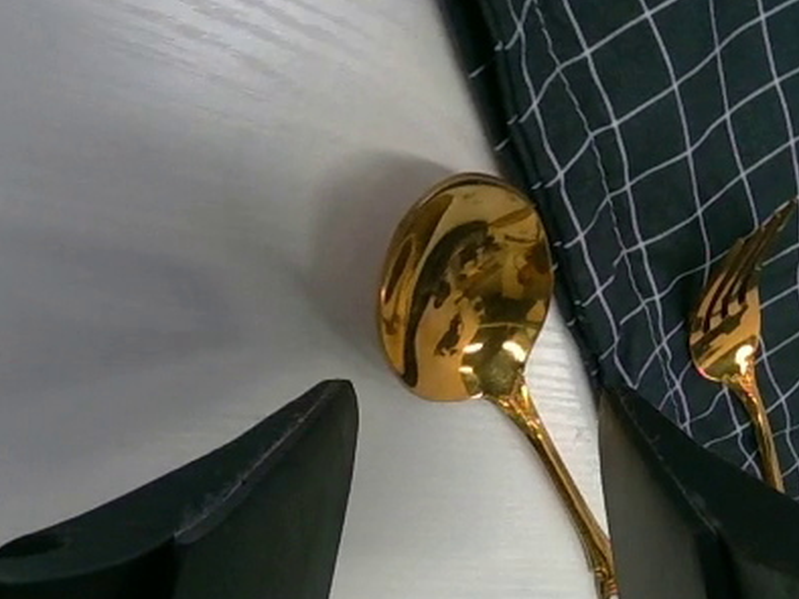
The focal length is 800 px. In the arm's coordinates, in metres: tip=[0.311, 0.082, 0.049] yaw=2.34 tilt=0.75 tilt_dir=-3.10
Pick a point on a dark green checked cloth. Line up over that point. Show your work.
Dark green checked cloth: at (714, 13)
Going straight down, the gripper lands at: (451, 380)
Gap right in the picture ≈ 0.074 m
Gap up in the picture ≈ 0.069 m
Picture right, in the arm's axes = (cos(yaw), sin(yaw)) = (cos(2.34), sin(2.34)) = (-0.696, 0.718)
Picture up, in the arm's axes = (-sin(yaw), cos(yaw)) = (-0.718, -0.696)
Move = gap right × picture right + gap up × picture up = 0.074 × (-0.696, 0.718) + 0.069 × (-0.718, -0.696) = (-0.101, 0.005) m
Goal = tip + move = (0.311, 0.082) + (-0.101, 0.005) = (0.210, 0.087) m
Length of the move = √((-0.101)² + 0.005²) = 0.101 m
Lined up before moving (within 0.02 m)? 0.101 ≥ 0.02, so no
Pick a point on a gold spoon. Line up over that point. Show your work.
Gold spoon: at (467, 279)
Going straight down, the gripper lands at: (451, 380)
Gap right in the picture ≈ -0.001 m
Gap up in the picture ≈ 0.023 m
Picture right, in the arm's axes = (cos(yaw), sin(yaw)) = (cos(2.34), sin(2.34)) = (-0.696, 0.718)
Picture up, in the arm's axes = (-sin(yaw), cos(yaw)) = (-0.718, -0.696)
Move = gap right × picture right + gap up × picture up = -0.001 × (-0.696, 0.718) + 0.023 × (-0.718, -0.696) = (-0.016, -0.017) m
Goal = tip + move = (0.311, 0.082) + (-0.016, -0.017) = (0.295, 0.065) m
Length of the move = √((-0.016)² + (-0.017)²) = 0.023 m
Lined up before moving (within 0.02 m)? 0.023 ≥ 0.02, so no
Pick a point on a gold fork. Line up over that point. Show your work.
Gold fork: at (729, 309)
Going straight down, the gripper lands at: (451, 380)
Gap right in the picture ≈ 0.091 m
Gap up in the picture ≈ -0.006 m (as if seen from straight overhead; perspective puts the point's pixel above the landing spot)
Picture right, in the arm's axes = (cos(yaw), sin(yaw)) = (cos(2.34), sin(2.34)) = (-0.696, 0.718)
Picture up, in the arm's axes = (-sin(yaw), cos(yaw)) = (-0.718, -0.696)
Move = gap right × picture right + gap up × picture up = 0.091 × (-0.696, 0.718) + (-0.006) × (-0.718, -0.696) = (-0.059, 0.070) m
Goal = tip + move = (0.311, 0.082) + (-0.059, 0.070) = (0.252, 0.152) m
Length of the move = √((-0.059)² + 0.070²) = 0.092 m
Lined up before moving (within 0.02 m)? 0.092 ≥ 0.02, so no
